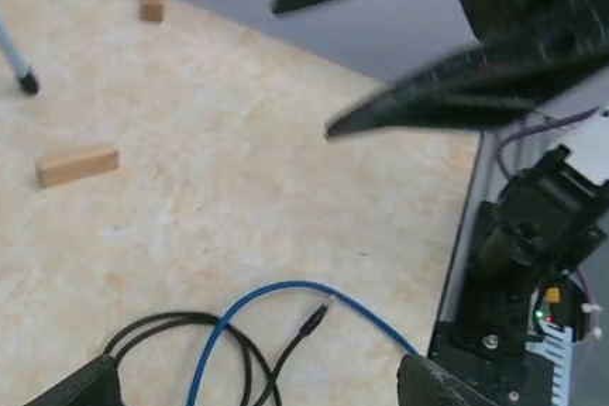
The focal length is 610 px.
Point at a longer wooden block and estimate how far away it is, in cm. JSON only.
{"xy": [89, 161], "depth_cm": 57.0}
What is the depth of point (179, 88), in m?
0.685
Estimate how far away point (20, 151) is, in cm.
58.5
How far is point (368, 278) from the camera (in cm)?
58.4
